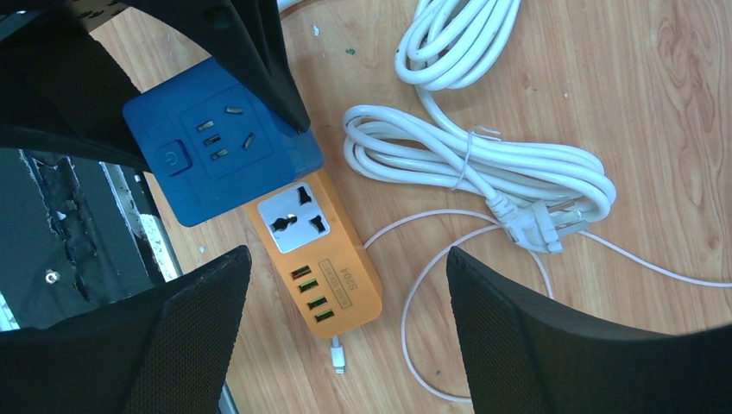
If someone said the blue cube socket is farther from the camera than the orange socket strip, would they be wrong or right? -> Wrong
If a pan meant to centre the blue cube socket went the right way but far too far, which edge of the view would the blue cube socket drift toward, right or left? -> Right
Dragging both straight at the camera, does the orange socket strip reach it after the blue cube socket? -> Yes
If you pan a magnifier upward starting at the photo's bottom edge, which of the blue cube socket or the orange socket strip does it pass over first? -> The orange socket strip
